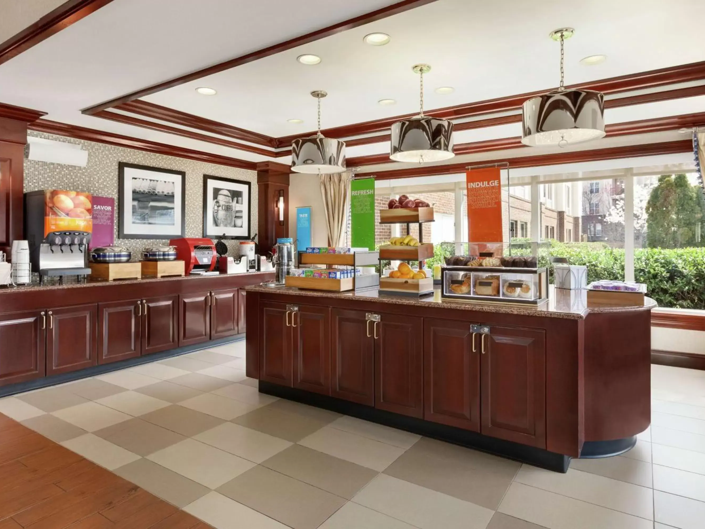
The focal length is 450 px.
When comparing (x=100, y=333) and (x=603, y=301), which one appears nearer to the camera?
(x=603, y=301)

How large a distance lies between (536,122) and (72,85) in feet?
13.1

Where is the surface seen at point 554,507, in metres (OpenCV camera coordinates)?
(1.10, 1.32, 2.40)

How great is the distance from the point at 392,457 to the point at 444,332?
3.01 ft

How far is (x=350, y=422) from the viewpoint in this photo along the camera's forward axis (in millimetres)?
3625

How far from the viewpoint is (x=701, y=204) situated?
5.40 m

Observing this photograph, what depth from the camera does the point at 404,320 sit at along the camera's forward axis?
333 centimetres

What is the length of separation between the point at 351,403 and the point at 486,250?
168 cm

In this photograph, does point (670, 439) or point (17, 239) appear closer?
point (670, 439)

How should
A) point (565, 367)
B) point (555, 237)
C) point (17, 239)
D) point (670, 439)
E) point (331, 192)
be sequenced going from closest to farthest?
point (565, 367)
point (670, 439)
point (17, 239)
point (555, 237)
point (331, 192)

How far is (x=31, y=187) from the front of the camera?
5078 mm

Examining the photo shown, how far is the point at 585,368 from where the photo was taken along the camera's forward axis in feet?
9.62

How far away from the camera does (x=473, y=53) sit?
11.6ft

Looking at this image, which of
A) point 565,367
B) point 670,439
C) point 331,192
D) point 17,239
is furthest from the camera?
point 331,192

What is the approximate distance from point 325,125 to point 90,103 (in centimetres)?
262

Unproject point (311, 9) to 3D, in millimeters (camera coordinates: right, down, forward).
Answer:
(-250, -1572, 2772)

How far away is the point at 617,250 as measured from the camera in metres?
5.95

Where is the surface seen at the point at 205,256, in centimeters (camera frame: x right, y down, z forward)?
(-202, -11, 622)

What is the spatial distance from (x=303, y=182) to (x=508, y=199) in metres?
3.93

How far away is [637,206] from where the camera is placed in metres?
5.76

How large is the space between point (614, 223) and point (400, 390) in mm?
4338

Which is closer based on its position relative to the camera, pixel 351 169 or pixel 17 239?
pixel 17 239

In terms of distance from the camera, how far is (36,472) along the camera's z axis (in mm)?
2849
